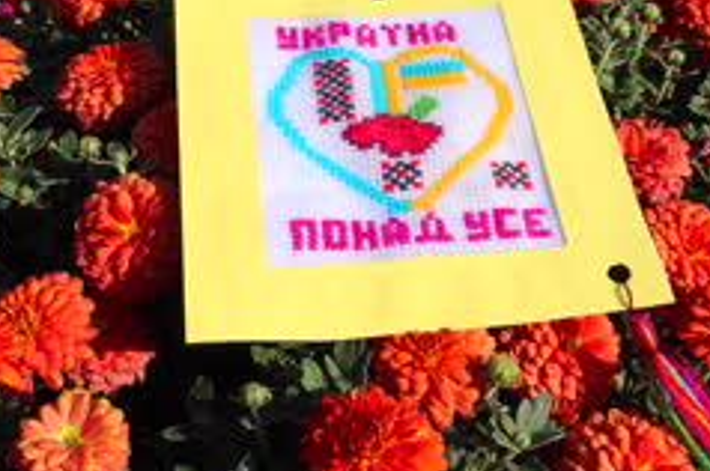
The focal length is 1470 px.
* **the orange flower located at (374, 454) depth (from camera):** 0.470 m
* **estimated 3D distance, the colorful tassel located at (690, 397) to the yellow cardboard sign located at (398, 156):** 0.135 m
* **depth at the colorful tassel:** 0.496 m
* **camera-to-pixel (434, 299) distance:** 0.498 m
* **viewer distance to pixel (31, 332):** 0.520 m
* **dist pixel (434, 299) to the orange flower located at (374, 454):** 0.059 m
